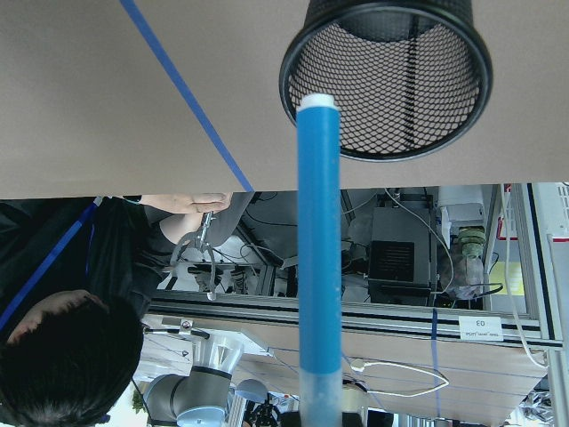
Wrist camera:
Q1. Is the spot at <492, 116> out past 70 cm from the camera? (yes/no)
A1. No.

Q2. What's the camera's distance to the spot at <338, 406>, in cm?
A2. ~13.1 cm.

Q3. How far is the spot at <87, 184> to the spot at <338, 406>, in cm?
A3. ~46.3 cm.

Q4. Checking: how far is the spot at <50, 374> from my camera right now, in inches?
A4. ~26.8 in.

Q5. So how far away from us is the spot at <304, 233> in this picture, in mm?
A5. ~124 mm.

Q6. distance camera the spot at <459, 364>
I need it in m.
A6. ~1.011 m.

